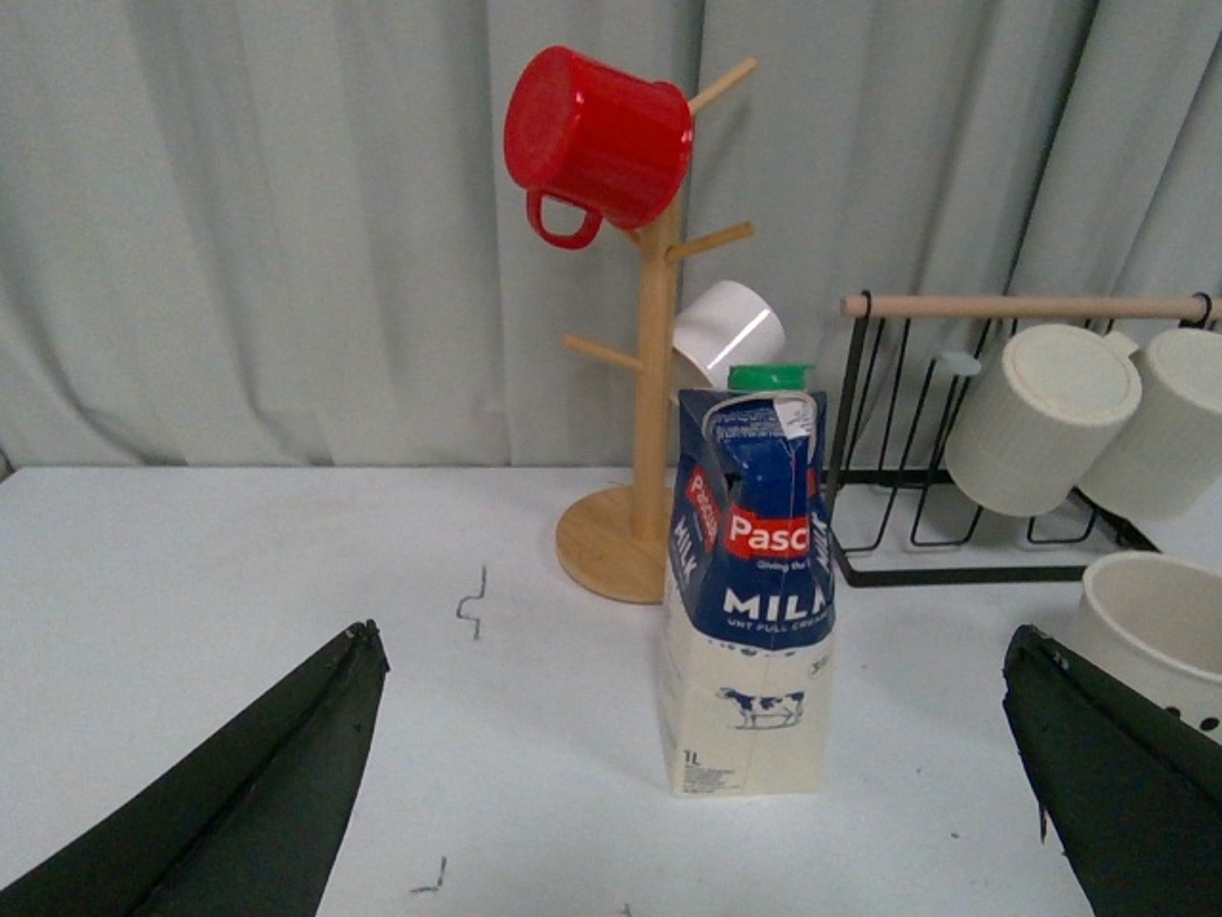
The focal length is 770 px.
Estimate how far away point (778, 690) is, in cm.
31.2
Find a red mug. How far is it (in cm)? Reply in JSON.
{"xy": [596, 134], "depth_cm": 34.2}
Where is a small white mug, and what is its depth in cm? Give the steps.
Location: (728, 329)
Opposite edges: (672, 361), (770, 308)
Size in pixels = √((770 - 672)² + (361 - 308)²) = 111 px
Physical size ≈ 7.1 cm
Depth = focal length × physical size / size in pixels = 770 × 7.1 / 111 = 49.3 cm
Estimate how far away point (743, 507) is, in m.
0.268
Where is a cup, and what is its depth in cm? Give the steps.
Location: (1058, 392)
Opposite edges: (972, 499), (1101, 338)
Size in pixels = √((1101 - 972)² + (499 - 338)²) = 206 px
Physical size ≈ 11.8 cm
Depth = focal length × physical size / size in pixels = 770 × 11.8 / 206 = 44.1 cm
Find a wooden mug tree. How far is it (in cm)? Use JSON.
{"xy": [613, 533], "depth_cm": 53.0}
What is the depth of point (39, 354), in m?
0.550
